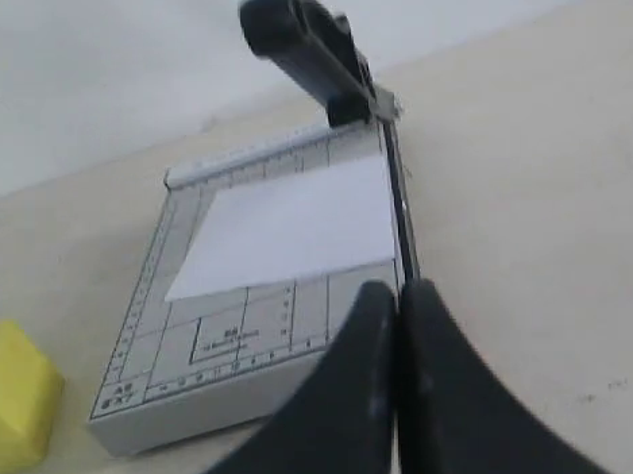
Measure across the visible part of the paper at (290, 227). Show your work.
Real size ≈ 13.9 cm
Opposite edges: (190, 250), (391, 205)
Size in the image = √((391 − 190)² + (250 − 205)²) = 206 px
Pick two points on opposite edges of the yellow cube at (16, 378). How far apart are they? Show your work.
Real size ≈ 8.0 cm
Opposite edges: (16, 326), (16, 469)
Size in the image = 469 − 326 = 143 px
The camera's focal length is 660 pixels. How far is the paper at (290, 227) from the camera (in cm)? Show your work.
Distance = focal length × real size ÷ size in the image = 660 × 13.9 ÷ 206 = 44.5 cm
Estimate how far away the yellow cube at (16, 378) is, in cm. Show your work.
Distance = focal length × real size ÷ size in the image = 660 × 8.0 ÷ 143 = 36.9 cm
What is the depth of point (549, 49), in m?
0.576
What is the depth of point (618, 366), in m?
0.315
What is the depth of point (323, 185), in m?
0.450
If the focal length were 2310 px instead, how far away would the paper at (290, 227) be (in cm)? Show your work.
Distance = focal length × real size ÷ size in the image = 2310 × 13.9 ÷ 206 = 155.9 cm
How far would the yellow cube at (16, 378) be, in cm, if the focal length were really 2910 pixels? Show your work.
Distance = focal length × real size ÷ size in the image = 2910 × 8.0 ÷ 143 = 162.8 cm
